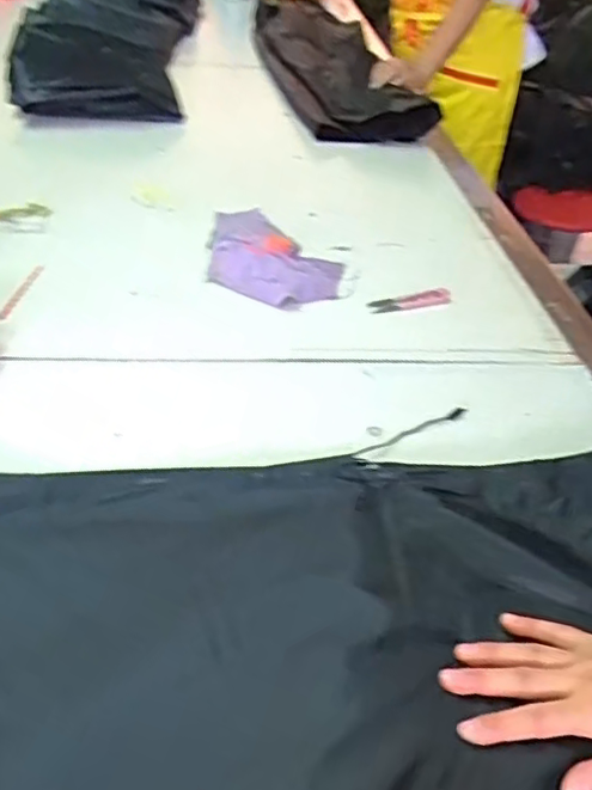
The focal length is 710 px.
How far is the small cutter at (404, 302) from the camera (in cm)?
80.9
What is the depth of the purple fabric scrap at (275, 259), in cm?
85.5
